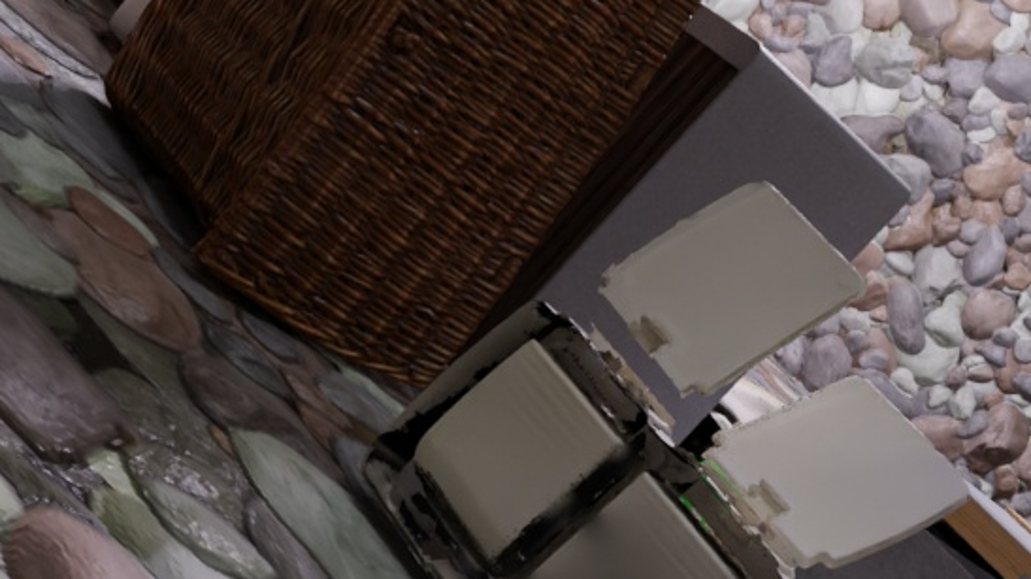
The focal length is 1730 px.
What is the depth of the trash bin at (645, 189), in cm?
87.8
